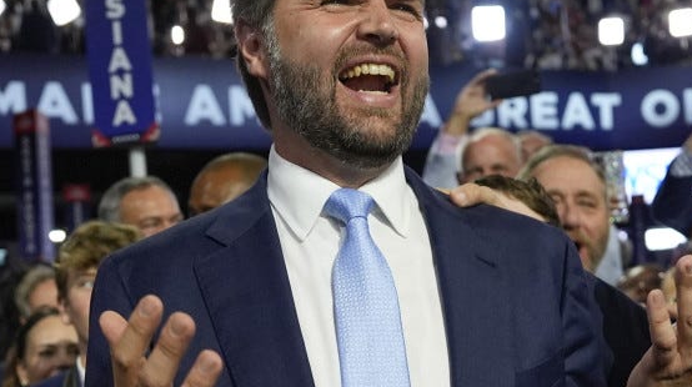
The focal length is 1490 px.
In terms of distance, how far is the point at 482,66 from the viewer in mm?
16191

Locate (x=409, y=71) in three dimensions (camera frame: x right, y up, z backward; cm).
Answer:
(9, 18, -222)

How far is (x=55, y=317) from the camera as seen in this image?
16.7ft

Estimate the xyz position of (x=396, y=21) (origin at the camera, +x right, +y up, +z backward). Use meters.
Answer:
(0.08, 0.26, -2.24)

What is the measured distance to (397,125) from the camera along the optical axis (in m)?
2.19

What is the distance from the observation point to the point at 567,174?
14.2 ft

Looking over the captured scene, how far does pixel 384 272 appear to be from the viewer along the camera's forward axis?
2.13 m

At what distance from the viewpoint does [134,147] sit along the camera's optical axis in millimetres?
6598

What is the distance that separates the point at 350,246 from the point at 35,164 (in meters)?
11.3

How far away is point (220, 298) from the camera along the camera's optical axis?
2137 mm

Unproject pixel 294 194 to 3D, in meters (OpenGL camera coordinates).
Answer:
(-0.08, 0.00, -2.24)

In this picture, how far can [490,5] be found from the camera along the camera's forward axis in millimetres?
7536

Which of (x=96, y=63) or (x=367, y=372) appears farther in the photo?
(x=96, y=63)

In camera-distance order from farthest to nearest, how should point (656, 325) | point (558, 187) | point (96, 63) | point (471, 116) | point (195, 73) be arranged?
point (195, 73)
point (96, 63)
point (471, 116)
point (558, 187)
point (656, 325)

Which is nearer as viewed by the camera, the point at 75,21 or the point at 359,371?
the point at 359,371

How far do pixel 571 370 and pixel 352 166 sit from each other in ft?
1.43

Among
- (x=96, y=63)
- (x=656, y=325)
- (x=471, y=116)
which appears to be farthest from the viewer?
(x=96, y=63)

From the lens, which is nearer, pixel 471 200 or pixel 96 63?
pixel 471 200

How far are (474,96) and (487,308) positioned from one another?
3.41 m

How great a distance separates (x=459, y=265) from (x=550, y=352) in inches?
7.1

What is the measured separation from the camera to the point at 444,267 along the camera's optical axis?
7.03ft

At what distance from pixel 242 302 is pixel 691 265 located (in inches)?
24.7

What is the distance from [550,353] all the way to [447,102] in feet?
46.8
